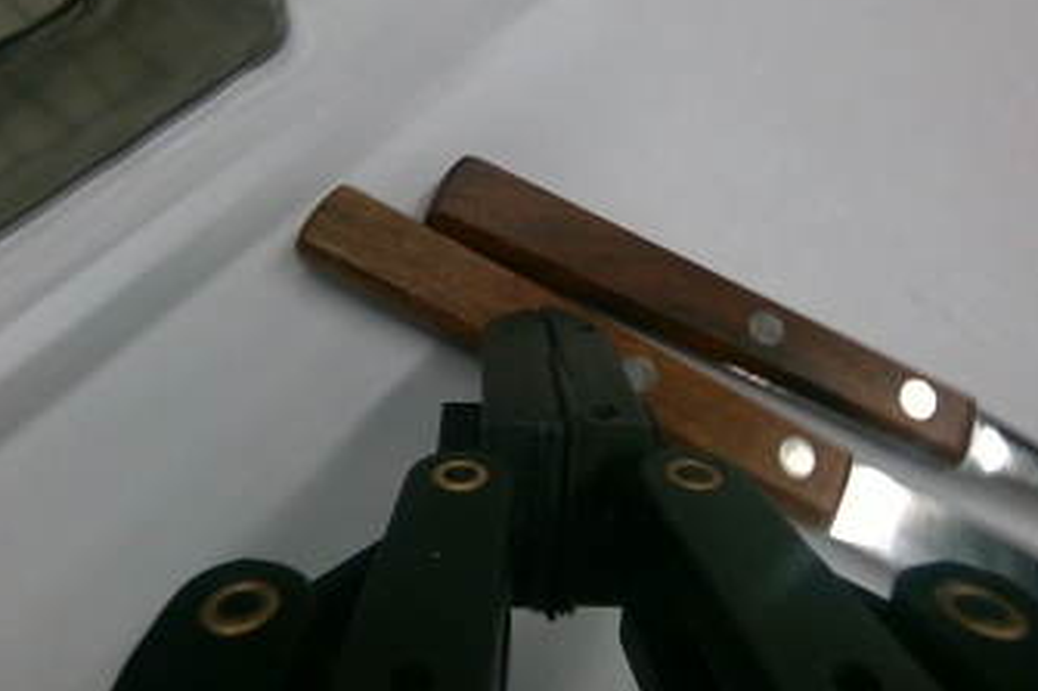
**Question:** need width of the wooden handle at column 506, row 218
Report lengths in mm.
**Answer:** approx. 14 mm

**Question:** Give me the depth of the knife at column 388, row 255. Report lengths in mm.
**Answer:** approx. 113 mm

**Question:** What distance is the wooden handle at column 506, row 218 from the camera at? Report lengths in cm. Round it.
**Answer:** approx. 12 cm

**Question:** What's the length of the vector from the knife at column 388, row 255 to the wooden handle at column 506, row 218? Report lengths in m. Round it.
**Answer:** approx. 0.02 m

